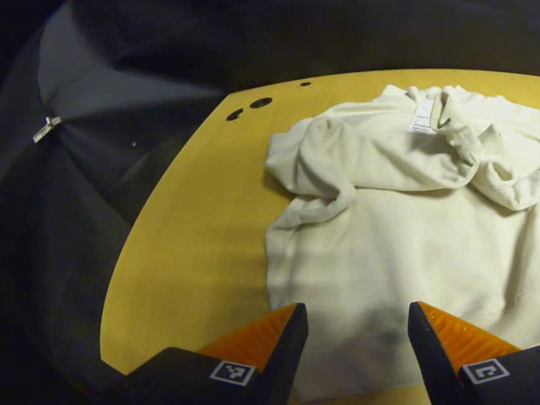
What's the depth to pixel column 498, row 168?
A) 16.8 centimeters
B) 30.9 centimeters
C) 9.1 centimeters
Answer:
A)
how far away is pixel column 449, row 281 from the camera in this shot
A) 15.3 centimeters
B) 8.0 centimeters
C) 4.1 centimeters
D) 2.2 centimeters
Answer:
A)
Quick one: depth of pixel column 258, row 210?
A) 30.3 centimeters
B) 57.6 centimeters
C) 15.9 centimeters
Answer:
A)
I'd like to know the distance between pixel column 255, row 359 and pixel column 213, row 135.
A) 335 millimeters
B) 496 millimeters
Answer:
B)
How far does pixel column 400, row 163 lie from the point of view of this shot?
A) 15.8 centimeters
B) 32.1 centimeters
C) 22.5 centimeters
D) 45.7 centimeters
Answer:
C)
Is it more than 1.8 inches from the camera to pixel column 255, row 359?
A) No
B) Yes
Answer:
B)
